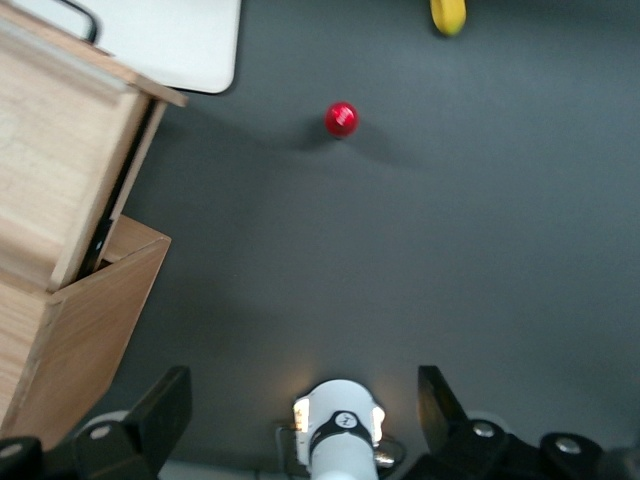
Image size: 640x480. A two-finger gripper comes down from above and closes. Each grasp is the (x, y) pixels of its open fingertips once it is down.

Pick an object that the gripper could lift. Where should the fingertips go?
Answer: [[323, 105], [356, 136]]

